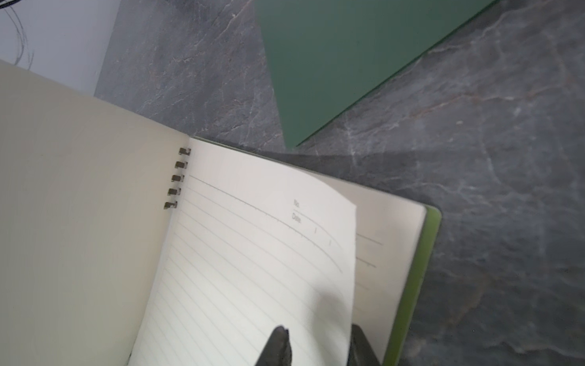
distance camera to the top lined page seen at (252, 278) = 13.8 cm
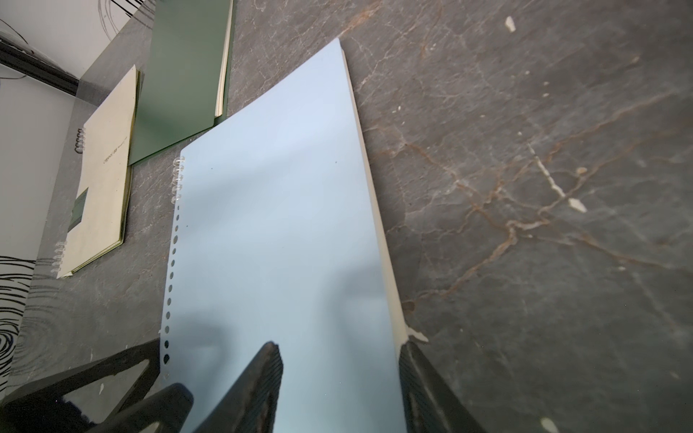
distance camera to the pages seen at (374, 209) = 13.5 cm
